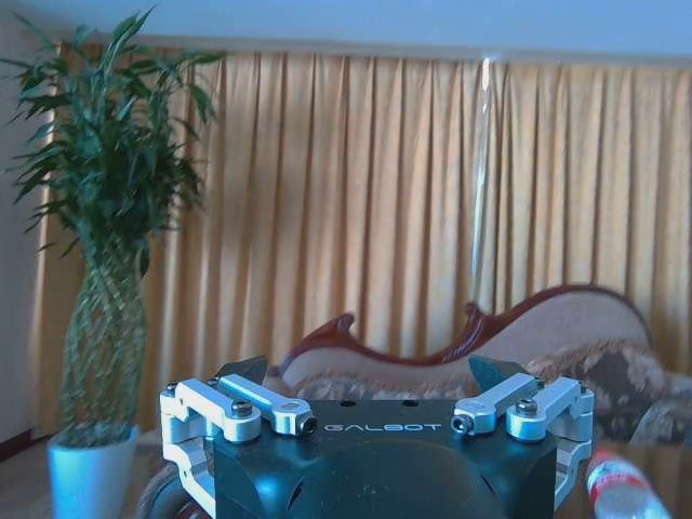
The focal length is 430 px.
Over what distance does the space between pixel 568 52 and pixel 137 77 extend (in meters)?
2.178

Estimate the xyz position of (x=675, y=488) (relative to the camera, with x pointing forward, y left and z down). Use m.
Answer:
(0.569, -0.440, 0.299)

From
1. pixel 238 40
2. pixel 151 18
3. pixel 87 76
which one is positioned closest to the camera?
pixel 87 76

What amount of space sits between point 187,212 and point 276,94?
866mm

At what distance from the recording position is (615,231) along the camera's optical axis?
246.6 cm

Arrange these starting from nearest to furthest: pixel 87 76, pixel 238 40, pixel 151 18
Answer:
pixel 87 76 → pixel 151 18 → pixel 238 40

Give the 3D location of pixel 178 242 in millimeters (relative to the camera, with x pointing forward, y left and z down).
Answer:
(2481, 985, -134)

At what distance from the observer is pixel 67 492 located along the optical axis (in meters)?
1.666

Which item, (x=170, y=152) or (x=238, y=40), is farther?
(x=238, y=40)

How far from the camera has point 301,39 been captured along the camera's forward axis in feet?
7.370

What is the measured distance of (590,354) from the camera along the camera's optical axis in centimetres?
164.1

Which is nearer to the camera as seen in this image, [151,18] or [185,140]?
[151,18]

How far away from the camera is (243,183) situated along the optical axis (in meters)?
2.489

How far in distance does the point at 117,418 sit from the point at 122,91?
141.2 cm

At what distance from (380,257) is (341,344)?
0.710 m

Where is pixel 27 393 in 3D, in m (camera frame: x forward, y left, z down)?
(2.414, 1.830, 0.728)

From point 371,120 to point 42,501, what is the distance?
8.185 feet

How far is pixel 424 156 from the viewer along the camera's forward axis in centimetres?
247.1

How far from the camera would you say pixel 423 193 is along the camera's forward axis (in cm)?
246.3

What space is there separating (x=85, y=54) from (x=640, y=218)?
3.330 meters

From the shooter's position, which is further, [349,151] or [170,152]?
[349,151]

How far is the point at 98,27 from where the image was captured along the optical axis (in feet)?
7.202

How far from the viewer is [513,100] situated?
2.498m
